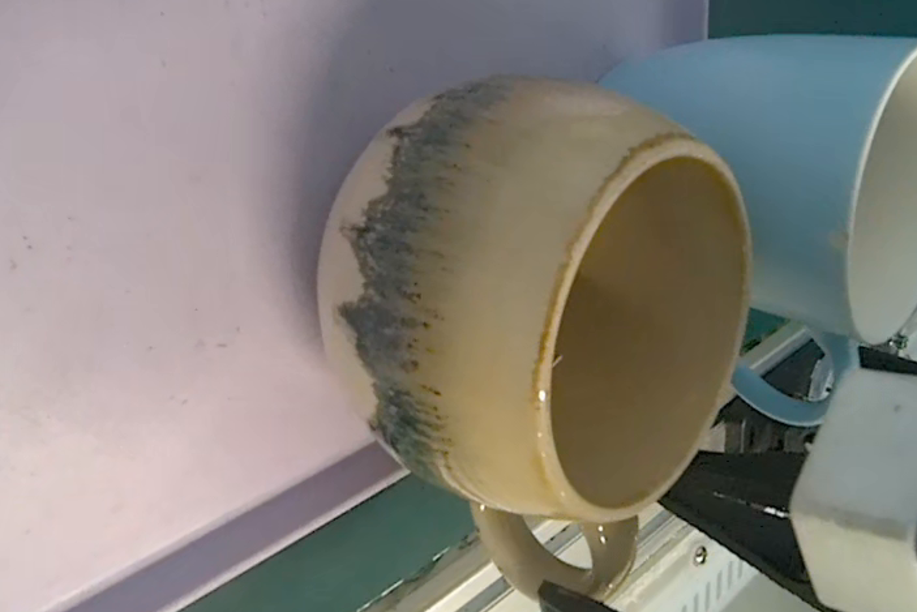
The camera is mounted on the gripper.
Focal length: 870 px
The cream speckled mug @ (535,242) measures 10.9 centimeters across.
